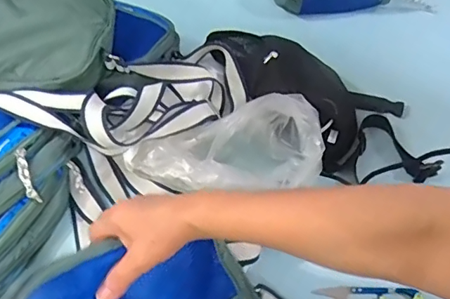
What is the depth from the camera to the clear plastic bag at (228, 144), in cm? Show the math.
Edge pixels: (122, 154), (322, 137)
Actual span across the view ≈ 25.5 cm
Span in the image = sqrt((322 - 122)^2 + (154 - 137)^2) = 201 px
Focal length ≈ 470 px
Depth = focal length * actual span / span in the image = 470 * 25.5 / 201 = 59.6 cm
